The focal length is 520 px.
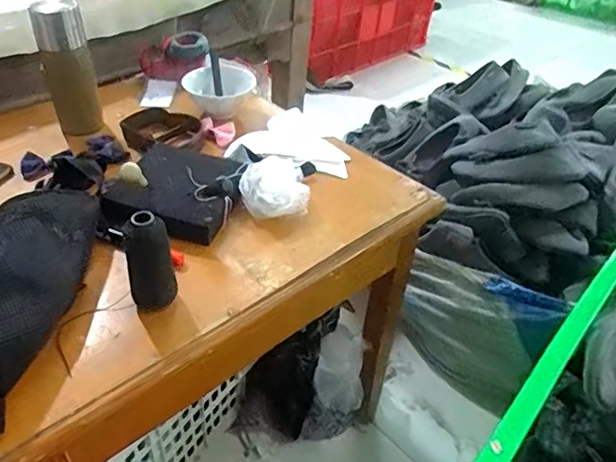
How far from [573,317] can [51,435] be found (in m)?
0.588

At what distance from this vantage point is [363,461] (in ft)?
3.381

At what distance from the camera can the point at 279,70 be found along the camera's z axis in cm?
144.7

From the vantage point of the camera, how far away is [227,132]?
824mm

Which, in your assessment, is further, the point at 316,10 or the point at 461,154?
the point at 316,10

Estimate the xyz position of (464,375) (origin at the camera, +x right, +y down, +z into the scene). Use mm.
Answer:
(339, 314, 1151)

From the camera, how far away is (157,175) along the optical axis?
699mm

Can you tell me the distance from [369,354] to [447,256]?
0.968ft

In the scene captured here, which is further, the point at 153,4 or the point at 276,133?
the point at 153,4

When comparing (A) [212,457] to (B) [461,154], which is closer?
(A) [212,457]

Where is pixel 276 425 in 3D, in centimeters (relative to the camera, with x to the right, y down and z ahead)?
(-6.4, 39.7, 105.3)

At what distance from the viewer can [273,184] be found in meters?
0.677

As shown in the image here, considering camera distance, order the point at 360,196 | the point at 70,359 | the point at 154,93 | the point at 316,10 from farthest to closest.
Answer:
1. the point at 316,10
2. the point at 154,93
3. the point at 360,196
4. the point at 70,359

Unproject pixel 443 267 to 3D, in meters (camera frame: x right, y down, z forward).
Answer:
(0.279, 0.076, 1.087)

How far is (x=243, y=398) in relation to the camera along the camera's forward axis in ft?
3.464

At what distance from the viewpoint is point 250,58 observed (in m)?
1.308

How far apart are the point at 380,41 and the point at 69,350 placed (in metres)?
2.382

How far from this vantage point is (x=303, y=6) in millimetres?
1323

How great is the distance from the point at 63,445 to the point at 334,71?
7.470 feet

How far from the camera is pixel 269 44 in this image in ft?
4.347

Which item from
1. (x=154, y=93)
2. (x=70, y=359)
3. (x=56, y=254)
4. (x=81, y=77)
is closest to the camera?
(x=70, y=359)

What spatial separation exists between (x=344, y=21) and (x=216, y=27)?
120.5cm

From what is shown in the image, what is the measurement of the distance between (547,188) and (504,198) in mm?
81
